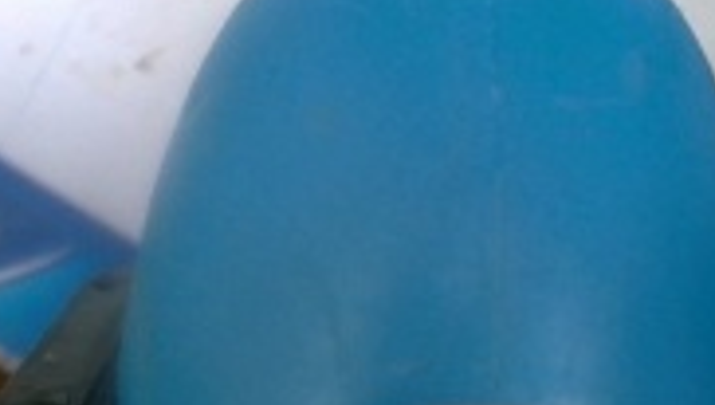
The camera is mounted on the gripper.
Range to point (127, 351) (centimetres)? ~8.0 cm
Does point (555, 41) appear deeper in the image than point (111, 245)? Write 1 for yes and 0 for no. 0
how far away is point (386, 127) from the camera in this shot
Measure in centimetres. ~7.6 cm
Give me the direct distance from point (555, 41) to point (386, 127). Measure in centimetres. ~1.9 cm
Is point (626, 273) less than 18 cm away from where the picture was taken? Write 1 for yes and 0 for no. 1
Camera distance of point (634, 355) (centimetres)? ~7.0 cm
